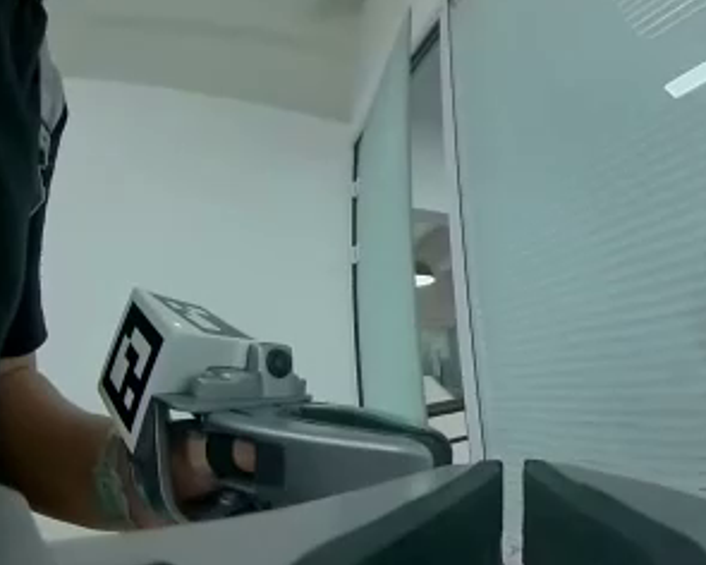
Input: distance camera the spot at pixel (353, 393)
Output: I'd estimate 166.6cm.
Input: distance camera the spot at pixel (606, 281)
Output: I'd estimate 45.9cm.
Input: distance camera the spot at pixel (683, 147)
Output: I'd estimate 32.9cm.
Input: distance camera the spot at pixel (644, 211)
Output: I'd estimate 39.4cm.
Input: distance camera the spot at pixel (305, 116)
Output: I'd estimate 195.3cm.
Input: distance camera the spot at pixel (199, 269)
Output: I'd estimate 170.8cm.
